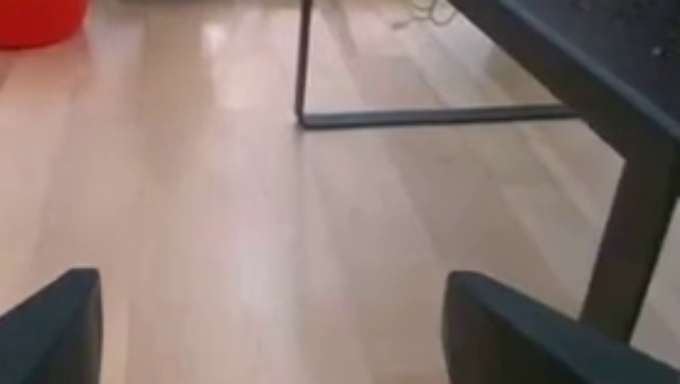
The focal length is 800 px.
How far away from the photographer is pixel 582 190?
46.7cm

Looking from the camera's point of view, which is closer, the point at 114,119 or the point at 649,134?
the point at 649,134

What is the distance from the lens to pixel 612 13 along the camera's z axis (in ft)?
0.702

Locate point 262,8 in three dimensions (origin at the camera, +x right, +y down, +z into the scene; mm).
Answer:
(-71, -164, 712)

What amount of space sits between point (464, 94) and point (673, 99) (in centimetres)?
40.3

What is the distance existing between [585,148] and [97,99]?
31.2 cm

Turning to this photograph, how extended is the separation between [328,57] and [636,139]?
0.462 metres

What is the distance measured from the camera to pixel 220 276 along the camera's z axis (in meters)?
0.369

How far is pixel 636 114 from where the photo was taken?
0.167 m

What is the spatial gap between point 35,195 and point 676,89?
33.6cm

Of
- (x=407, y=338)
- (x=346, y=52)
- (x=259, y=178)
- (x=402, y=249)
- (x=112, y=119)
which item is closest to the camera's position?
(x=407, y=338)

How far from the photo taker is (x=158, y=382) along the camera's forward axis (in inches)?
12.15

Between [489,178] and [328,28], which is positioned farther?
[328,28]

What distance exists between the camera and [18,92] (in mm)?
528

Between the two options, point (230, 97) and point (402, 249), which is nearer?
point (402, 249)

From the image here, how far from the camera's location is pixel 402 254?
1.311ft

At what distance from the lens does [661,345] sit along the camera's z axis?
14.16 inches

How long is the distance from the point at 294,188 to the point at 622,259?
283 millimetres

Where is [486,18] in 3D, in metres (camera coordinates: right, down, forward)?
(0.039, -0.048, 0.233)

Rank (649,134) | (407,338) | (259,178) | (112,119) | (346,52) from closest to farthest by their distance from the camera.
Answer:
(649,134) < (407,338) < (259,178) < (112,119) < (346,52)

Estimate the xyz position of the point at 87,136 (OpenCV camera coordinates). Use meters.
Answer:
(-0.158, -0.035, 0.480)

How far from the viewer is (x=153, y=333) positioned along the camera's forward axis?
33.2 cm

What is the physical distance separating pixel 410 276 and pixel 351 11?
1.272 feet
